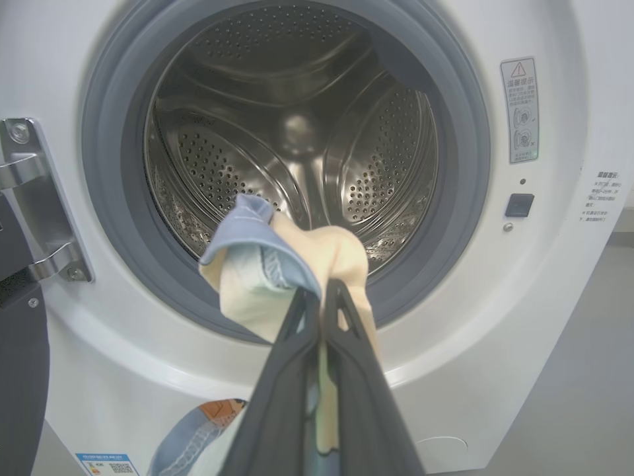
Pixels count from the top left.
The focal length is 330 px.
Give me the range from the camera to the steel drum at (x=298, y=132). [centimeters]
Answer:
About 54.9 centimeters.
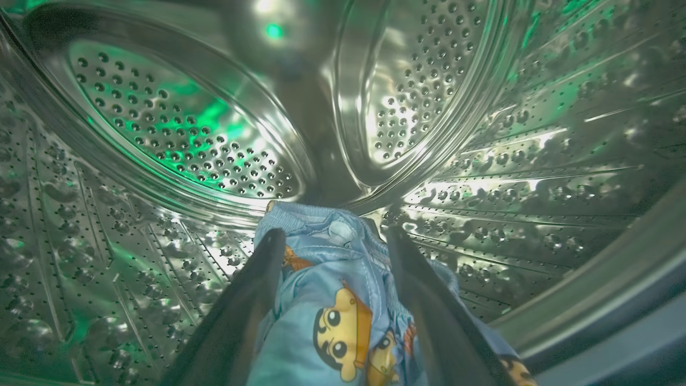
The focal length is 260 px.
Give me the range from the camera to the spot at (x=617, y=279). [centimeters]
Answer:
About 10.8 centimeters.
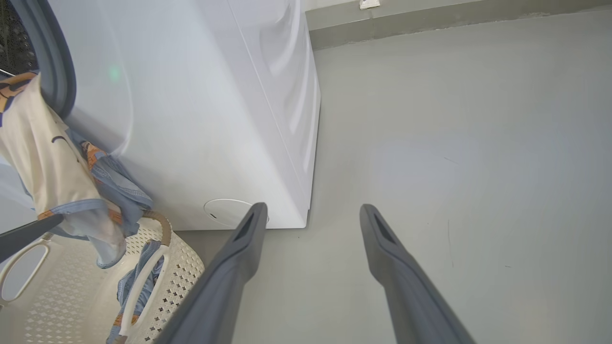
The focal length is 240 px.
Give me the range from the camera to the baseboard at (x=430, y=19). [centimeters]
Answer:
About 71.1 centimeters.
